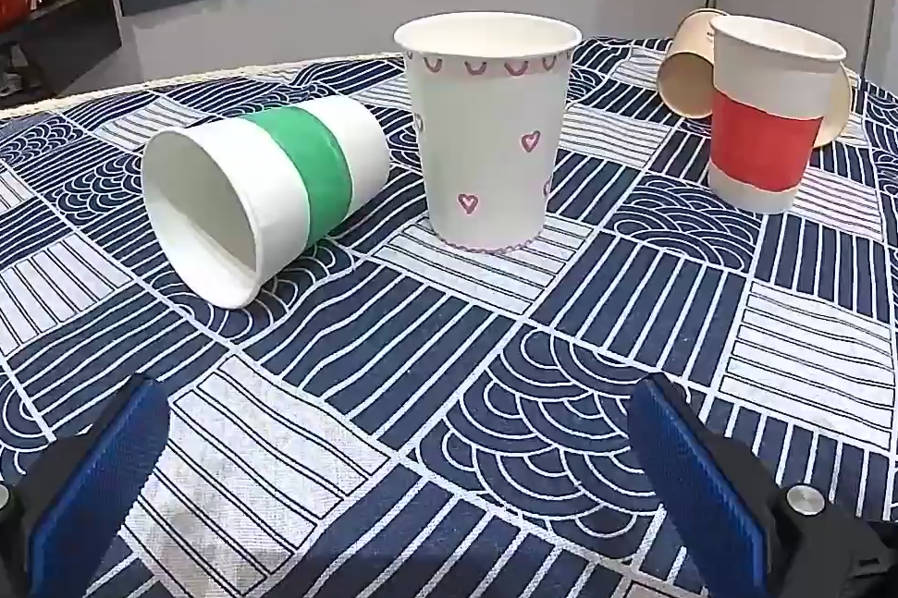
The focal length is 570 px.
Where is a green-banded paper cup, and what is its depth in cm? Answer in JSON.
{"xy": [239, 195], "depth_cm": 18.3}
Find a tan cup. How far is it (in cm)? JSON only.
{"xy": [686, 74], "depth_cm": 35.0}
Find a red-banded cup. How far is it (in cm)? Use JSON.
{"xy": [779, 74], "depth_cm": 21.1}
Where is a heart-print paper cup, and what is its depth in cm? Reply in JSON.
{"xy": [486, 78], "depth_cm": 19.4}
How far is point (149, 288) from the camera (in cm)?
23.4
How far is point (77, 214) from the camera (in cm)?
29.7
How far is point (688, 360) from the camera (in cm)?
17.9
